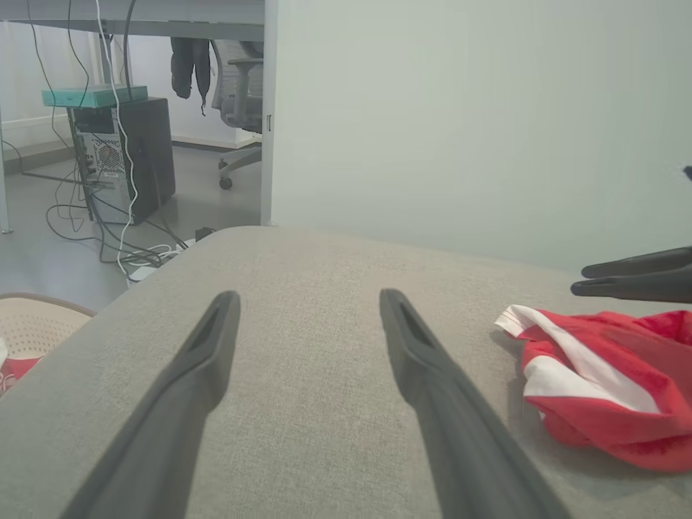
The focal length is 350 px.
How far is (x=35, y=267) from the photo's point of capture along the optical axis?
1.07 meters

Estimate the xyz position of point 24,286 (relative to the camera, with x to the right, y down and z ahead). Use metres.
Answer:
(-0.983, 0.080, 0.981)

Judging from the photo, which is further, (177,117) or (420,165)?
(177,117)

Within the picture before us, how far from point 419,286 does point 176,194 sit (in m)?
1.82

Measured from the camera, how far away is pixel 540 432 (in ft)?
0.86

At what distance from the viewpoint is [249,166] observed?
2.54 m

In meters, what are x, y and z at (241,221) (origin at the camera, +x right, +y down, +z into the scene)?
(-0.489, -0.176, 1.647)

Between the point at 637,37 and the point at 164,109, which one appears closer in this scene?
the point at 637,37

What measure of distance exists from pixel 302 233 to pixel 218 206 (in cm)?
137.4

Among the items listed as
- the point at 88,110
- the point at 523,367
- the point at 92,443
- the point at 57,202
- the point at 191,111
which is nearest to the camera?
the point at 92,443

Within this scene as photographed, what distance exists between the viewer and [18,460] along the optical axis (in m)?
0.21

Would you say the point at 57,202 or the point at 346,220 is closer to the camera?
the point at 346,220

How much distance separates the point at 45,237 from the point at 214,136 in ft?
6.30

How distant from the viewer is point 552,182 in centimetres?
78.8

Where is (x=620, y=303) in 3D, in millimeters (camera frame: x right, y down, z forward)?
(338, 55, 452)

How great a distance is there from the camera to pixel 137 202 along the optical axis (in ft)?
4.65

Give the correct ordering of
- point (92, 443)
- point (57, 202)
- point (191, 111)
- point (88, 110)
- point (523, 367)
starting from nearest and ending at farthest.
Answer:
point (92, 443) < point (523, 367) < point (88, 110) < point (57, 202) < point (191, 111)

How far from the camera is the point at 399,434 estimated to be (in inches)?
9.84

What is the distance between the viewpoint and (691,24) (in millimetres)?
641

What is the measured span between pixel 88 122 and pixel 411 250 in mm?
1337

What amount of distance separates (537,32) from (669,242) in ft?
1.70

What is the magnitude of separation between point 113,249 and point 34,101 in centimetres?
179.1

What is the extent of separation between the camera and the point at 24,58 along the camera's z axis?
2.05 meters
